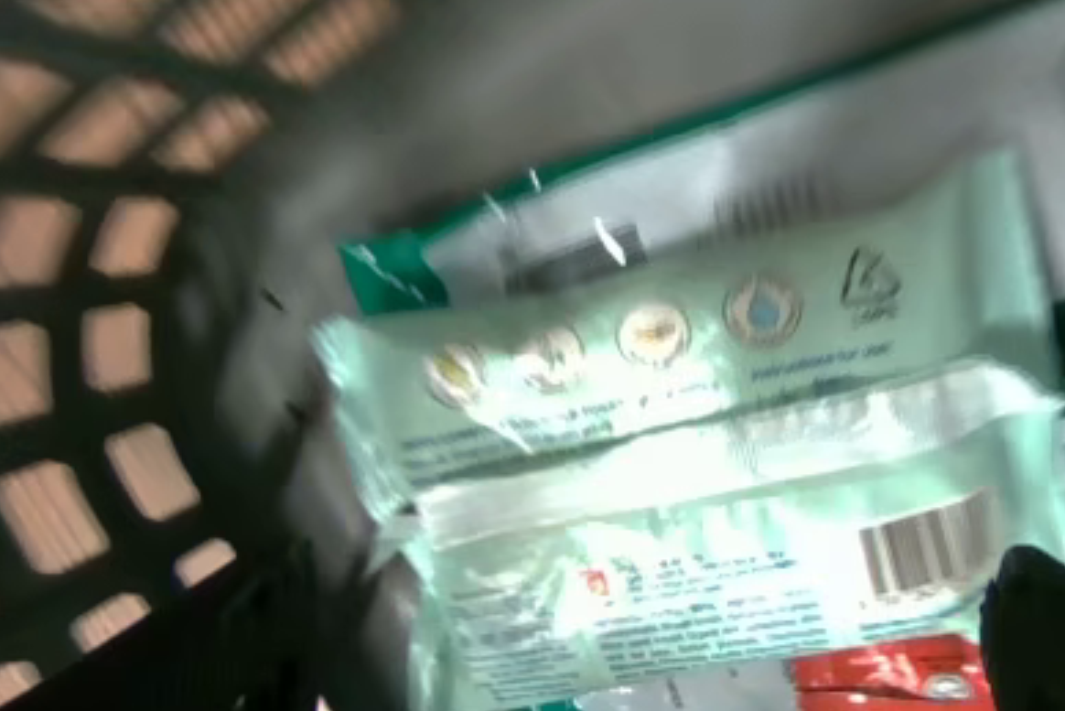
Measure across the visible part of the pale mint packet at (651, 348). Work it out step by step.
Physical span: about 13.1 cm
Edge pixels: (336, 418), (1039, 263)
Apparent span = sqrt((1039 - 336)^2 + (418 - 263)^2) = 720 px
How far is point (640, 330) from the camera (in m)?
0.15
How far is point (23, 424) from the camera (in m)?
0.17
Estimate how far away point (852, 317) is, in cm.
14.4
